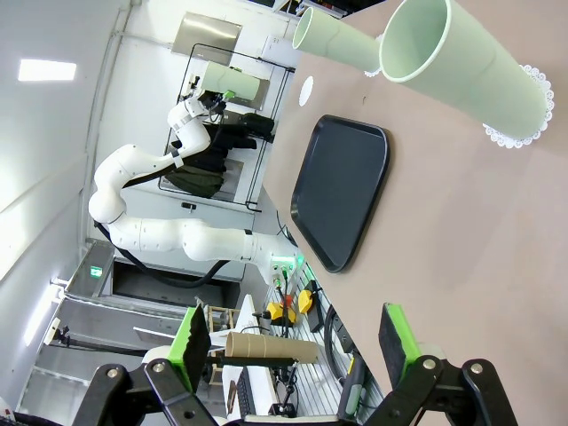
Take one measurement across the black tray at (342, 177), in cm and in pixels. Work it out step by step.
Physical size: about 26.5 cm
Edge pixels: (316, 254), (359, 123)
Size in the image = sqrt((359 - 316)^2 + (254 - 123)^2) = 138 px
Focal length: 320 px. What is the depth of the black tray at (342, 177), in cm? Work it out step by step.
Distance = focal length * physical size / size in the image = 320 * 26.5 / 138 = 61.4 cm
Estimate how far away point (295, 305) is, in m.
1.036
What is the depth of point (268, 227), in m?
4.006
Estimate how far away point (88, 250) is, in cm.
400.5
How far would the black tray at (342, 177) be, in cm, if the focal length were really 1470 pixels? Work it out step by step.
Distance = focal length * physical size / size in the image = 1470 * 26.5 / 138 = 282.3 cm
